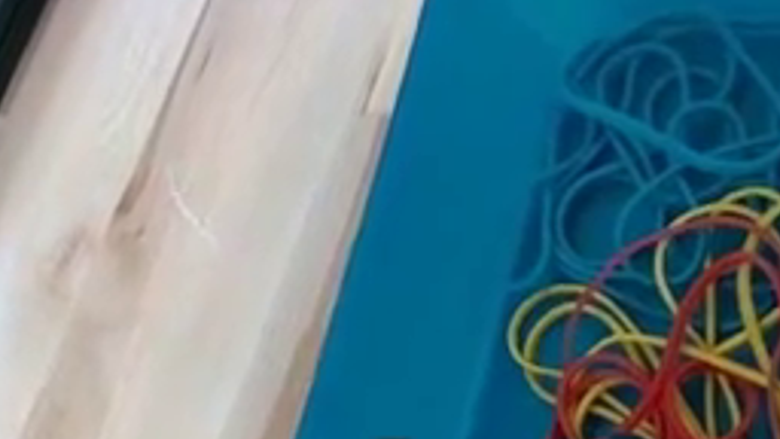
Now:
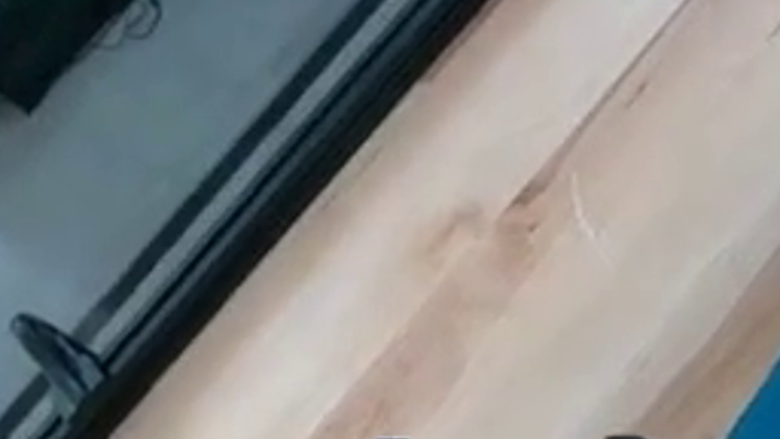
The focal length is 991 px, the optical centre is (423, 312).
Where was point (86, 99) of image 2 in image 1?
out of view
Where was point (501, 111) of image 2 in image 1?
[83, 119]
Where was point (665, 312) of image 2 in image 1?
[279, 278]
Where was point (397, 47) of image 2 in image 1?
out of view
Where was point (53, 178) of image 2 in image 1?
out of view
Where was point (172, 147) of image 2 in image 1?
out of view
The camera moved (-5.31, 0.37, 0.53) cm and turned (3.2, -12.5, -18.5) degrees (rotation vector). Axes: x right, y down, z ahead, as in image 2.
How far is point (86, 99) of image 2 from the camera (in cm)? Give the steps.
Same point in image 1: out of view, so can't triangulate
Estimated depth ≈ 254.4 cm
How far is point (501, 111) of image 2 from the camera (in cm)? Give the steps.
Same point in image 1: (83, 119)
Lens distortion: small
With the camera's turn undone = (83, 119) rotated by (-3.2, 12.5, 18.5) degrees = (375, 123)
Parallax in x = 375 − 501 = -126 px
Pixels from centre = 375 − 423 = -48 px
Depth = (focal length × move right − pixels from centre × move ahead) / parallax = (991 × (-5.31) − (-48) × 0.53) / (-126) = (-5262.21 − (-25.44)) / (-126) = -5236.77 / (-126) = 41.6 cm
